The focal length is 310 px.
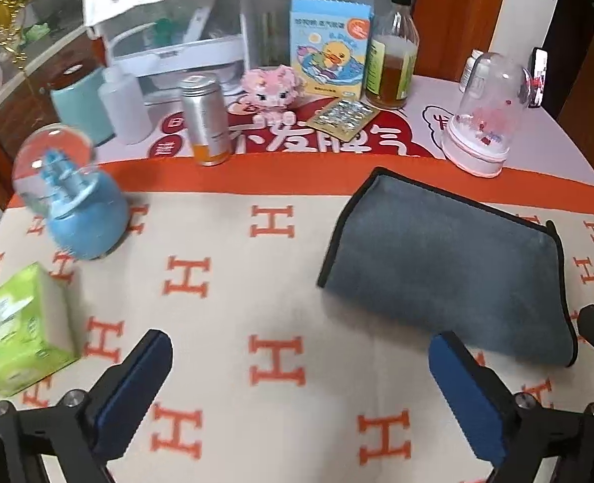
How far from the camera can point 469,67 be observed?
1.578 feet

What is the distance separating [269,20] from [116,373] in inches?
25.39

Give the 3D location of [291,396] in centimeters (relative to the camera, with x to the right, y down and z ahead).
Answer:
(-0.4, 12.8, 23.2)

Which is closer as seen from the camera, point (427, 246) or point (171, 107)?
point (427, 246)

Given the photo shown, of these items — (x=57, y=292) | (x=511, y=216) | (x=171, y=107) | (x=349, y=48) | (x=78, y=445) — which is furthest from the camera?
(x=171, y=107)

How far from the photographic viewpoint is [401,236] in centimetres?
30.9

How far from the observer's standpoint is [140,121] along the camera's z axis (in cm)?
40.8

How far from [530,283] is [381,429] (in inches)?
9.15

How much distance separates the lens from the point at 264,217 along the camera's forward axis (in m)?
0.335

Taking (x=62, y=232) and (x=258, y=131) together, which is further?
(x=258, y=131)

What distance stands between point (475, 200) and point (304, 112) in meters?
0.285

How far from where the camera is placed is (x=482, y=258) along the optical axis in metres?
0.297

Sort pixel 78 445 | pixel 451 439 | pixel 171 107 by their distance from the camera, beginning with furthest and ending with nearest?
pixel 171 107 > pixel 451 439 > pixel 78 445

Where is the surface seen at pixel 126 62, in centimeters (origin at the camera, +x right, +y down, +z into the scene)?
(-27.7, -29.2, 38.3)

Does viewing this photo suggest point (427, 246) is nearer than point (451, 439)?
No

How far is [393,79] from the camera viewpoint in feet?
1.376

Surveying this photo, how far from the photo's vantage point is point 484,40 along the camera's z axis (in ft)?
1.568

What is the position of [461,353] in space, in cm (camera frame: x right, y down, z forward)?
(5.6, 3.8, 8.9)

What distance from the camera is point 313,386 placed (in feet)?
0.778

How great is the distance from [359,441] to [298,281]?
0.517 feet

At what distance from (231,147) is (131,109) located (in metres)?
0.172

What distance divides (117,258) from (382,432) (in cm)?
31.8

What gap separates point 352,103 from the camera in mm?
464
